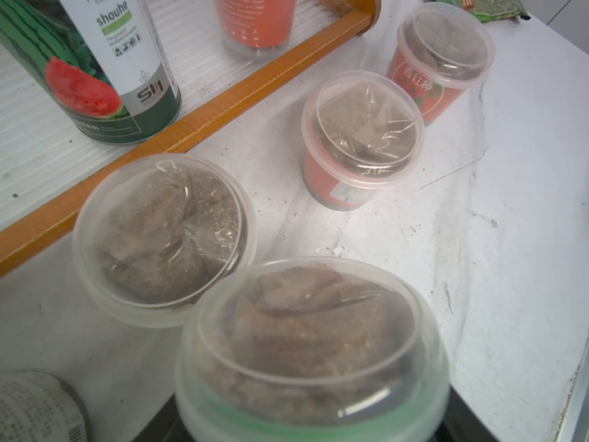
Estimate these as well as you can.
Check whether the distance from the camera to the surface at (476, 335) is below 40 centimeters.
=> Yes.
Check whether the distance from the camera to the surface at (488, 357) is below 10 centimeters.
=> No.
Check whether the distance from the camera to the surface at (487, 104) is below 40 centimeters.
=> Yes.
Check whether the distance from the camera to the surface at (48, 263) is below 35 centimeters.
=> Yes.
Check whether the distance from the camera to the surface at (229, 393) is below 2.9 centimeters.
=> No.
Check whether the distance from the camera to the surface at (139, 72) is below 10 centimeters.
=> No.
Find the distance between the surface at (584, 110) and the camera. Measure in cm. Just the number.
=> 27.1
